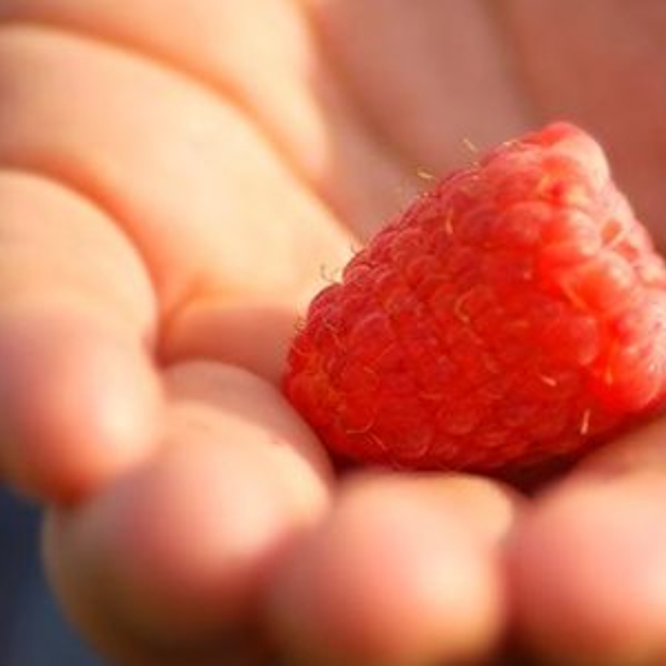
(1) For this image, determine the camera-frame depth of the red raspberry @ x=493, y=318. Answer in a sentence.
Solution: From the lens, the red raspberry @ x=493, y=318 is about 16.2 centimeters away.
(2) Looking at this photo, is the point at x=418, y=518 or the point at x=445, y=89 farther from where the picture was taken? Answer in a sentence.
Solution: Comparing how far the point at x=418, y=518 and the point at x=445, y=89 are from the camera, the farther is the point at x=445, y=89.
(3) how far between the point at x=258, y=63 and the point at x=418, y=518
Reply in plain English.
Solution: Straight-line distance, the point at x=258, y=63 to the point at x=418, y=518: 7.0 centimeters.
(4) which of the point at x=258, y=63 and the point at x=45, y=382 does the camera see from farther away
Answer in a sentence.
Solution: Measured from the camera, the farther of the point at x=258, y=63 and the point at x=45, y=382 is the point at x=258, y=63.
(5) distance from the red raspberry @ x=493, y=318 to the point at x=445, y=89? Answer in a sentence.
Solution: The estimated distance from the point at x=445, y=89 to the red raspberry @ x=493, y=318 is 4.3 centimeters.
